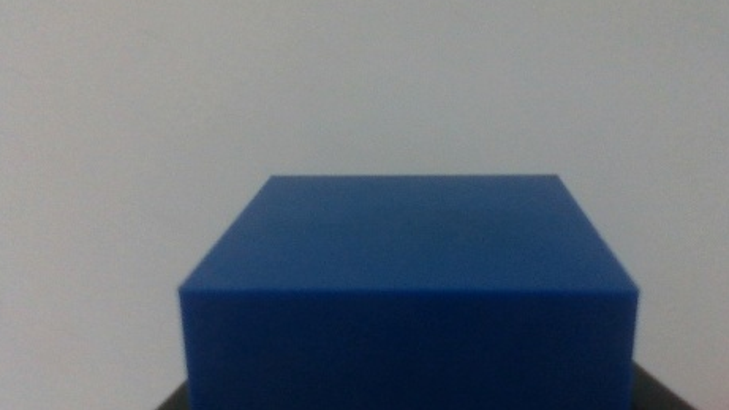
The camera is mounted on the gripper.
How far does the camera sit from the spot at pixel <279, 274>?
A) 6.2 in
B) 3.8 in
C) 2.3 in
B) 3.8 in
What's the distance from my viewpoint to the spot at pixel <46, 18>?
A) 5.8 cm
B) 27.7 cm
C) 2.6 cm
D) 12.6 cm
B) 27.7 cm
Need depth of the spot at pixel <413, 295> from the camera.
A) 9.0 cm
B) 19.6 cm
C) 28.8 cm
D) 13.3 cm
A) 9.0 cm
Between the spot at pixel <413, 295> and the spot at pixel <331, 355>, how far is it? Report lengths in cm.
1.3 cm.
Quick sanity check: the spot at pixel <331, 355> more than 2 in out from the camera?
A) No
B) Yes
B) Yes
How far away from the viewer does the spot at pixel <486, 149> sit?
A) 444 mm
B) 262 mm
B) 262 mm
